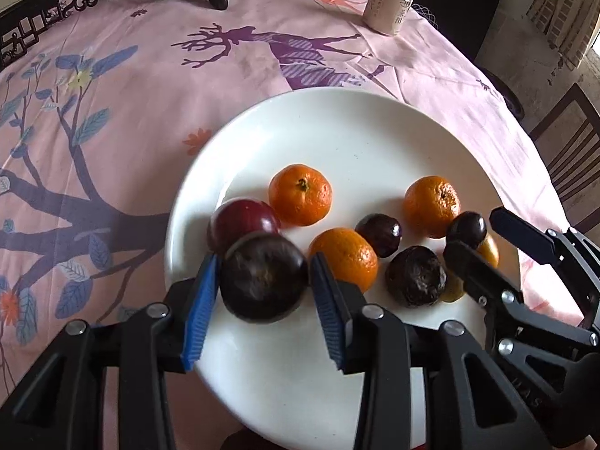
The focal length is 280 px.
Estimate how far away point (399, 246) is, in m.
0.176
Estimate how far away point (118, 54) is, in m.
0.261
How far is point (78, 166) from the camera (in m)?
0.188
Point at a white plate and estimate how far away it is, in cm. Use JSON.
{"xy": [355, 135], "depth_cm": 21.5}
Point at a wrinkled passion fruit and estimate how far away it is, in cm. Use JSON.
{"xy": [416, 276], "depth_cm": 14.4}
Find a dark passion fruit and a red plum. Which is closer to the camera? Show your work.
Dark passion fruit: pixel (264, 278), depth: about 10.6 cm
Red plum: pixel (243, 219), depth: about 13.8 cm
Compare the depths: 10.6 < 13.8
Closer: dark passion fruit
